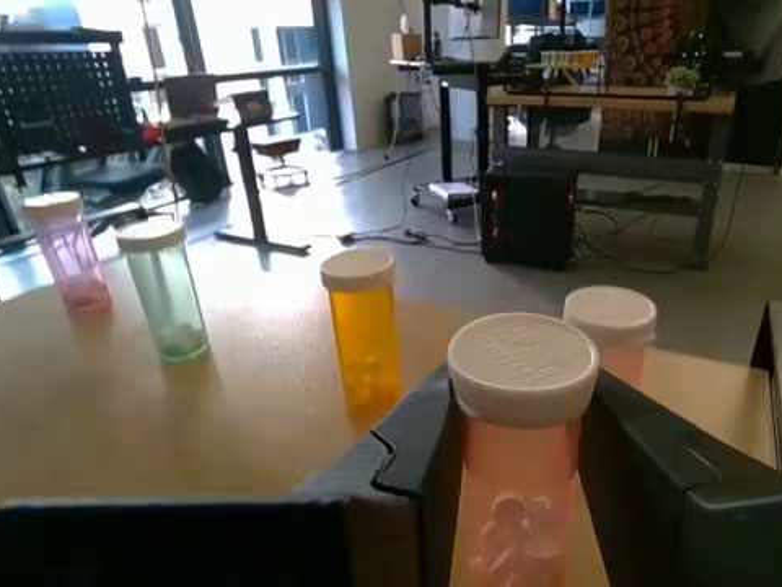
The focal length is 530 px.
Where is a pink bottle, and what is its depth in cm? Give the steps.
Pixel: (65, 247)
Edge pixels: (49, 192), (84, 313)
Size in the image = √((84 - 49)² + (313 - 192)²) = 126 px
Physical size ≈ 6.7 cm
Distance from the camera = focal length · physical size / size in the image = 530 · 6.7 / 126 = 28.2 cm
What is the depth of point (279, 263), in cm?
289.3
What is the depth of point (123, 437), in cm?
20.0
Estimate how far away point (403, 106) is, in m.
5.46
